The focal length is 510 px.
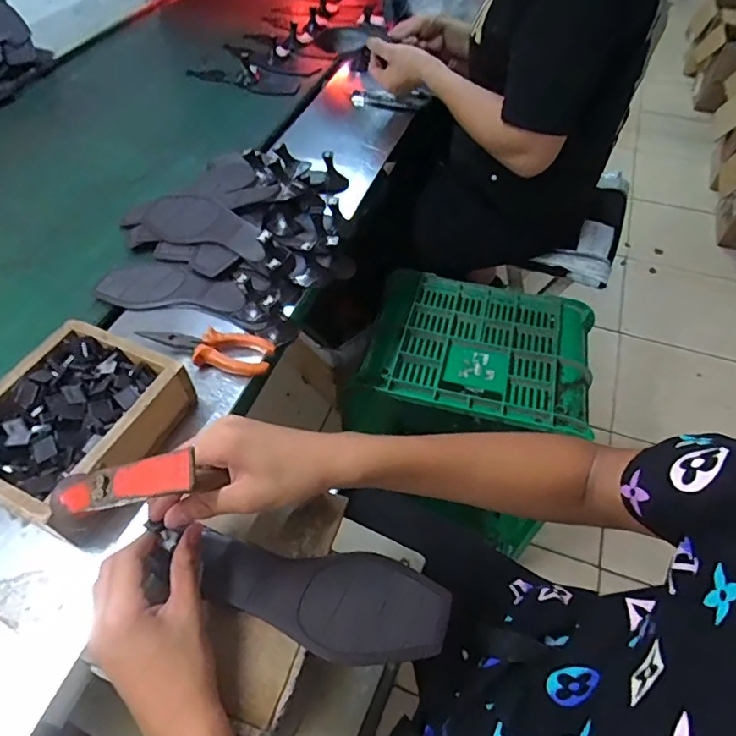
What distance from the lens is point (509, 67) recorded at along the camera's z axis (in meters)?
1.015

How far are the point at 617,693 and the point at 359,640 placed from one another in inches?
7.13

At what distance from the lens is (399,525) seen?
0.601 meters

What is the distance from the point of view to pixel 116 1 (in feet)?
4.163

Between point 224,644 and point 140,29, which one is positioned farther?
point 140,29

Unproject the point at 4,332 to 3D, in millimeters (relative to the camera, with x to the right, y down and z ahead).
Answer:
(-443, -44, 626)

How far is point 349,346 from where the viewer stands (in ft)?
4.131

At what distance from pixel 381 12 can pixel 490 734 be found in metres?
1.312

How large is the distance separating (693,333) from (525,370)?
115.9 centimetres

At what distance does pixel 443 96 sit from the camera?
80.5 centimetres

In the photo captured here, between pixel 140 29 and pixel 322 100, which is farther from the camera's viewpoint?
pixel 140 29

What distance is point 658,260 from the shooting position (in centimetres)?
193.5

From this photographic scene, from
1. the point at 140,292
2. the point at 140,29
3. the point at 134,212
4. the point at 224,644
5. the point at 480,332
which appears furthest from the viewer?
the point at 140,29

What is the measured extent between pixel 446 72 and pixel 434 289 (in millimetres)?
359

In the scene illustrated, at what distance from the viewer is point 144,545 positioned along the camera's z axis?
1.201 ft

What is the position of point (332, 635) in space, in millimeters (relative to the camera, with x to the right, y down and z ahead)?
(-27, 205, 393)

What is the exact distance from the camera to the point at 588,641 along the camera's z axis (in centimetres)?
41.2

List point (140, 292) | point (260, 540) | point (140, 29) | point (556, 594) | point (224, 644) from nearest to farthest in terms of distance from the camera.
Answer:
point (224, 644)
point (260, 540)
point (556, 594)
point (140, 292)
point (140, 29)

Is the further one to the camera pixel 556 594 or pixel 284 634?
pixel 556 594

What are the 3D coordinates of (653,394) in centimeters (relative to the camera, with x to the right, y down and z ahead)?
(86.4, 8.1, 155.1)

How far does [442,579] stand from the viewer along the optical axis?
56.1 cm

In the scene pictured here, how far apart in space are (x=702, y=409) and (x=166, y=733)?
165.1 centimetres

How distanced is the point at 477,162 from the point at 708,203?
180.0 cm
